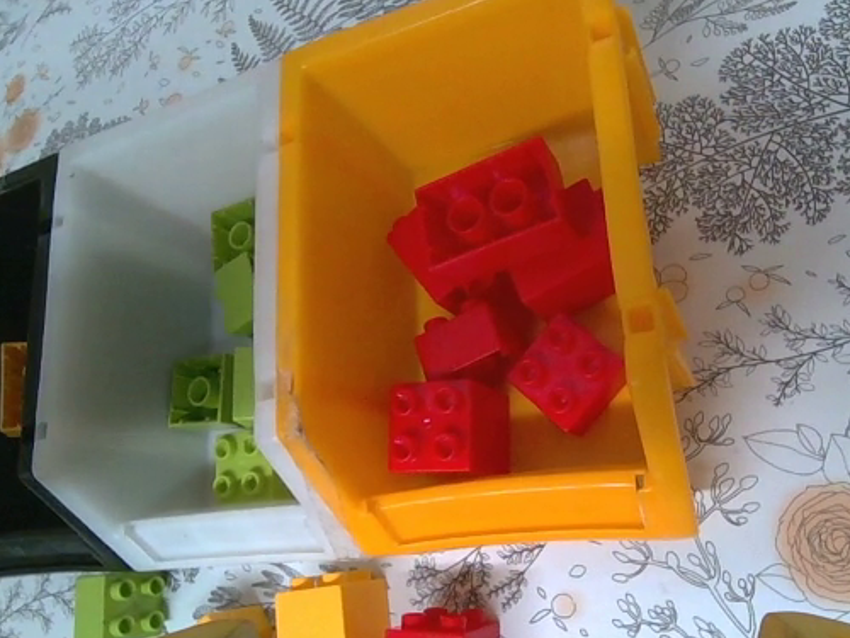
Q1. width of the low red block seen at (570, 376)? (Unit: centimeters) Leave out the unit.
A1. 3.4

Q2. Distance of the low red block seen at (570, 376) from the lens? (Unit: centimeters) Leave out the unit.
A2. 23.3

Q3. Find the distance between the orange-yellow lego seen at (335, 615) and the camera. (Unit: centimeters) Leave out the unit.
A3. 24.6

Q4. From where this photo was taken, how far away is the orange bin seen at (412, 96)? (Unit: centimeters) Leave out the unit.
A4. 24.5

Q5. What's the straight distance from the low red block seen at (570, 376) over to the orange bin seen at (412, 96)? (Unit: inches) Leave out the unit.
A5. 4.7

